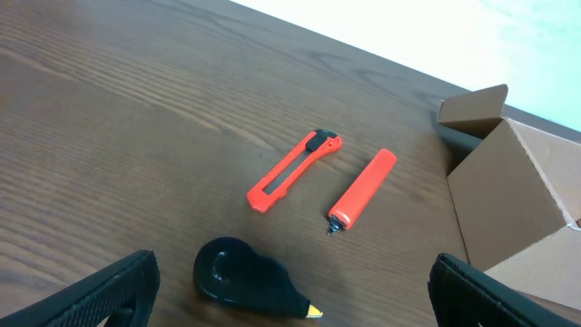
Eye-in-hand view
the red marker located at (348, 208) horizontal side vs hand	Right
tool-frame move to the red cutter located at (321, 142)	Right 3.2 cm / down 4.9 cm / forward 23.3 cm
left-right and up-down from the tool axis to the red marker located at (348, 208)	Right 4.8 cm / down 7.5 cm
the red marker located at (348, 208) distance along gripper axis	14.2 cm
